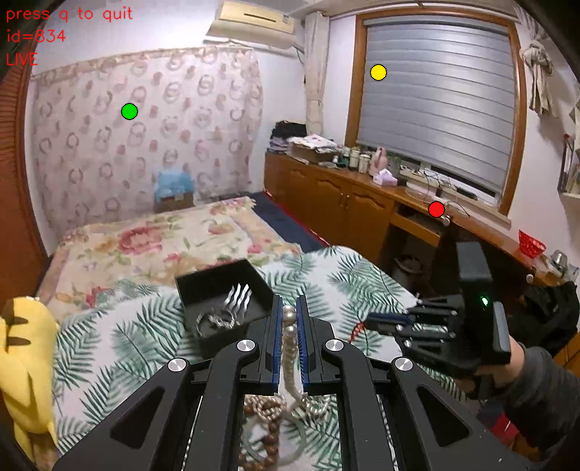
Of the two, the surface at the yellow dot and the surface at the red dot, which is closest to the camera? The surface at the red dot
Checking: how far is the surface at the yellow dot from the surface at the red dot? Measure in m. 1.35m
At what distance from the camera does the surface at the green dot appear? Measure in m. 1.25m
